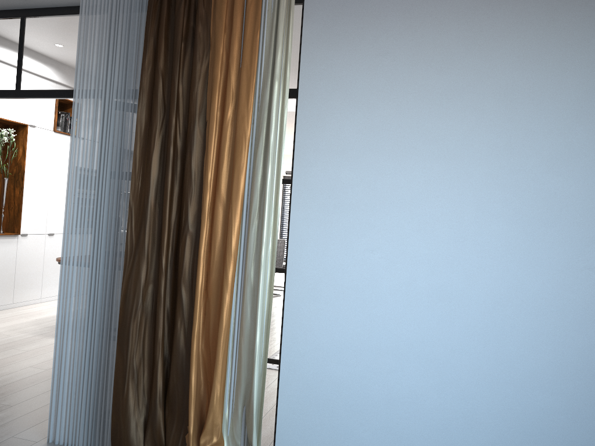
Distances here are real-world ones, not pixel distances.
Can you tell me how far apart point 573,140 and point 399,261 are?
0.98 m

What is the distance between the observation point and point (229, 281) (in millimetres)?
2650

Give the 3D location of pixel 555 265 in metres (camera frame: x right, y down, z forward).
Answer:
(1.19, 0.26, 2.39)

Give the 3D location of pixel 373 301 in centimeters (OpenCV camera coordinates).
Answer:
(38, 46, 260)

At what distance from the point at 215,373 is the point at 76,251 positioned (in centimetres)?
113

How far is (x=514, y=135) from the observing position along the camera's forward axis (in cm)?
245

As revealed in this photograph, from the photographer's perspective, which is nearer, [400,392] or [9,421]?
[400,392]

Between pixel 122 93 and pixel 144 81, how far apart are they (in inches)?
9.5

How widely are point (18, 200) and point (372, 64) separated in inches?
225

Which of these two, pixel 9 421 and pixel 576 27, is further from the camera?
pixel 9 421

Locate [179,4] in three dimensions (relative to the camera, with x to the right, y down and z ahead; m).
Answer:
(-0.64, -1.11, 2.79)

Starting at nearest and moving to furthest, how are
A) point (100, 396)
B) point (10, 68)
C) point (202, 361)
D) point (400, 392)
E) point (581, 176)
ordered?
1. point (581, 176)
2. point (400, 392)
3. point (202, 361)
4. point (100, 396)
5. point (10, 68)

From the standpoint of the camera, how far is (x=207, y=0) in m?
2.81

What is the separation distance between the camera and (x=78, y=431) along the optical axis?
2.96 meters

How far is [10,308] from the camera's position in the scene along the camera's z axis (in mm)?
6631

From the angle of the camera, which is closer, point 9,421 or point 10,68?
point 9,421

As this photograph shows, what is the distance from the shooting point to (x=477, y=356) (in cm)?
246

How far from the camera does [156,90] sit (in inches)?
110

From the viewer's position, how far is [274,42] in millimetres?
2717

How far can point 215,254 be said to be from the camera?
2731 mm

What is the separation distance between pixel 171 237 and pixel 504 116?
1819mm

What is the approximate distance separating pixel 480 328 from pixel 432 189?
0.71 metres

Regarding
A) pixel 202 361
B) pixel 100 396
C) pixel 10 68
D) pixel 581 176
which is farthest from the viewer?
pixel 10 68
